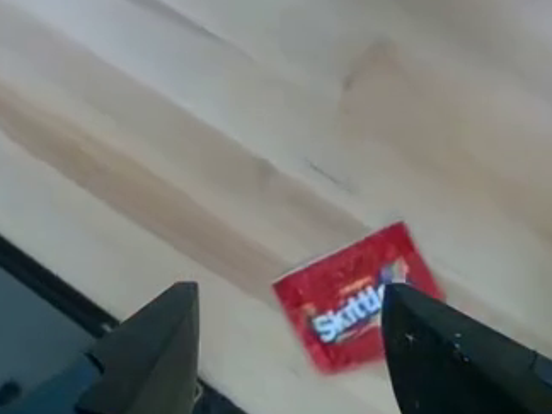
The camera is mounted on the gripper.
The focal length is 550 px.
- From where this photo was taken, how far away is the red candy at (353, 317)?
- 31.7 centimeters
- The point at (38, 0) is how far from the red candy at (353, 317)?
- 27.6 centimeters
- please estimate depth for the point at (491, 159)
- 29.4 centimeters
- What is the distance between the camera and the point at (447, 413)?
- 8.2 centimeters
